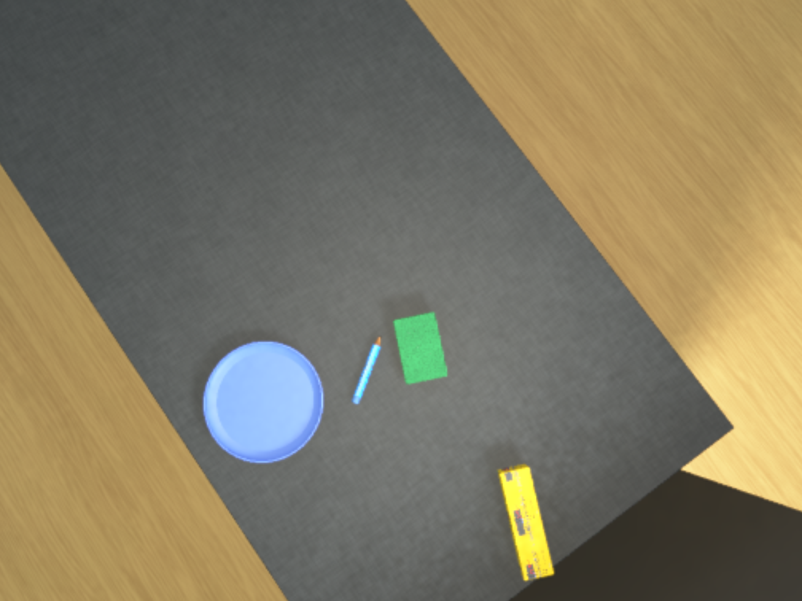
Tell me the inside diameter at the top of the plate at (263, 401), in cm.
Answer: Approximately 16.5cm
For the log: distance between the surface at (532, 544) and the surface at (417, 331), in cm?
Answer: Approximately 32.7cm
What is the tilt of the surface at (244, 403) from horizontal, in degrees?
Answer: Approximately 0°
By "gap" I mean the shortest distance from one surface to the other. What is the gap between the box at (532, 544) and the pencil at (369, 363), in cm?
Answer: Approximately 21.9cm
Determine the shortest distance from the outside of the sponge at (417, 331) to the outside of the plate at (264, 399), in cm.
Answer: Approximately 11.8cm
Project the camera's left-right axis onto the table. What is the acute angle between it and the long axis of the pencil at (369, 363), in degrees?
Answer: Approximately 69°
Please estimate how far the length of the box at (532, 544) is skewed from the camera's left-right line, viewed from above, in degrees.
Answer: Approximately 78°
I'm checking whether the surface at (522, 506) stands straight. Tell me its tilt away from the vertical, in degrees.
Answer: Approximately 90°
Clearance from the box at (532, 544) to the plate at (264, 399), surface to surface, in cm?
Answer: Approximately 26.1cm
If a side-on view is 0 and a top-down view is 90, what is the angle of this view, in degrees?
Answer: Approximately 83°
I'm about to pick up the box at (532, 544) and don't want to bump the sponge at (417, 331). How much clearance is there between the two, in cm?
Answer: Approximately 15.1cm
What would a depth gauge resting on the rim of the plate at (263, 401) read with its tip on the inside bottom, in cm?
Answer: Approximately 1.1cm
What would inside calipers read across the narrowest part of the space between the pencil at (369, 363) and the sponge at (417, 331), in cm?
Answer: Approximately 2.1cm
